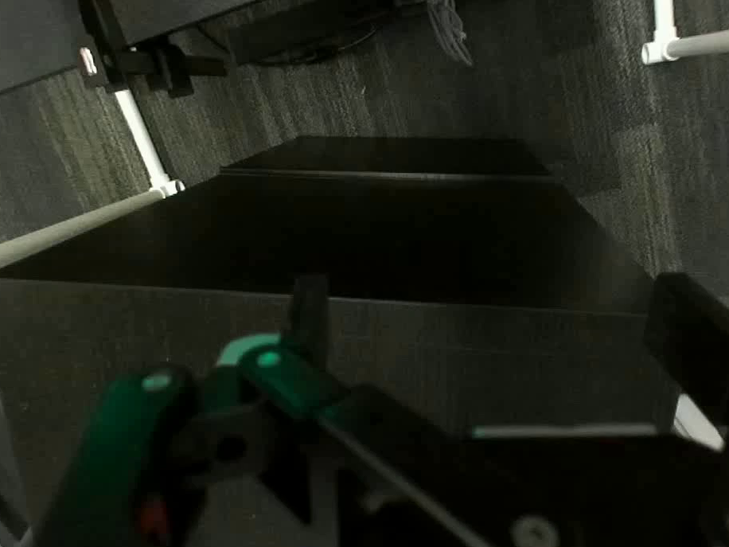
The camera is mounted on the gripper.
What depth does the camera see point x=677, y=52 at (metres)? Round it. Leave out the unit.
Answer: 1.09
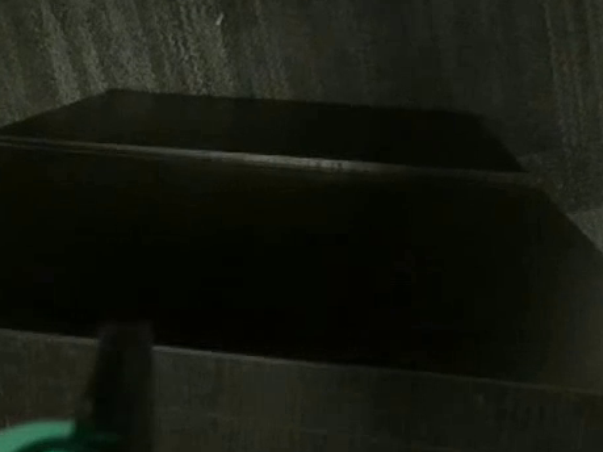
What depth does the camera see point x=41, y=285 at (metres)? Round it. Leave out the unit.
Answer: 0.45
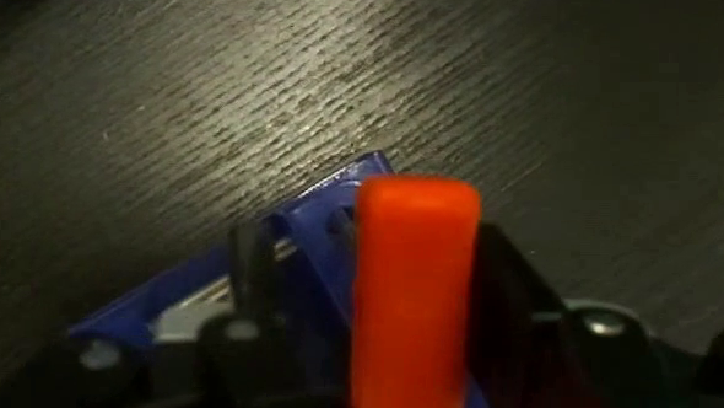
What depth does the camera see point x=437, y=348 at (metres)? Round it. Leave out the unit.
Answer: 0.16
